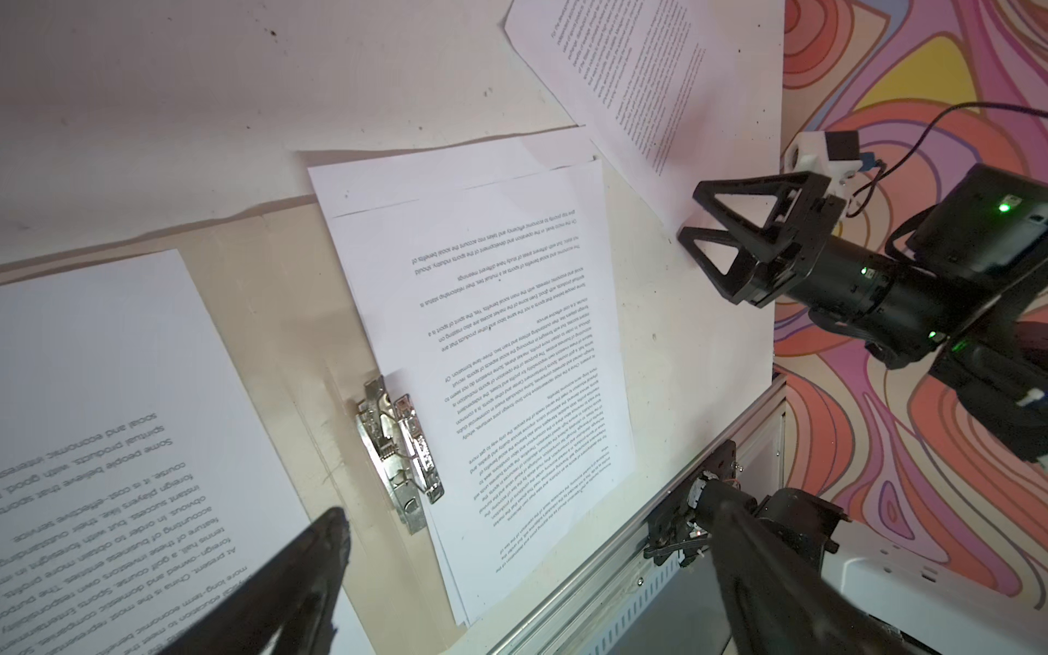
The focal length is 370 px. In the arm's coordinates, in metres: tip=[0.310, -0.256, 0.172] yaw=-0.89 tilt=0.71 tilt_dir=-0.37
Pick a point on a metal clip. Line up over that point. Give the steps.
Metal clip: at (387, 421)
Spot straight below the gripper: (362, 383)
Offset right in the picture: about 0.013 m
Offset up in the picture: about -0.026 m
Picture right, in the arm's axes = (cos(yaw), sin(yaw)) = (cos(-0.89), sin(-0.89)) = (0.629, -0.777)
Picture up, in the arm's axes = (-sin(yaw), cos(yaw)) = (0.777, 0.629)
Move = offset right * picture right + offset up * picture up = 0.013 * (0.629, -0.777) + (-0.026) * (0.777, 0.629) = (-0.012, -0.026) m
Goal = tip + move = (0.310, -0.256) + (-0.012, -0.026) = (0.298, -0.282) m
Distance to move = sqrt((-0.012)^2 + (-0.026)^2) = 0.029 m
Lined up before moving (within 0.02 m)? 0.029 >= 0.02, so no
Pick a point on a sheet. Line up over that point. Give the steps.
Sheet: at (486, 305)
Spot straight below the gripper: (362, 383)
Offset right in the picture: about 0.086 m
Offset up in the picture: about 0.039 m
Picture right, in the arm's axes = (cos(yaw), sin(yaw)) = (cos(-0.89), sin(-0.89)) = (0.629, -0.777)
Picture up, in the arm's axes = (-sin(yaw), cos(yaw)) = (0.777, 0.629)
Move = offset right * picture right + offset up * picture up = 0.086 * (0.629, -0.777) + 0.039 * (0.777, 0.629) = (0.084, -0.042) m
Goal = tip + move = (0.310, -0.256) + (0.084, -0.042) = (0.394, -0.298) m
Distance to move = sqrt(0.084^2 + (-0.042)^2) = 0.094 m
Lined up before moving (within 0.02 m)? 0.094 >= 0.02, so no
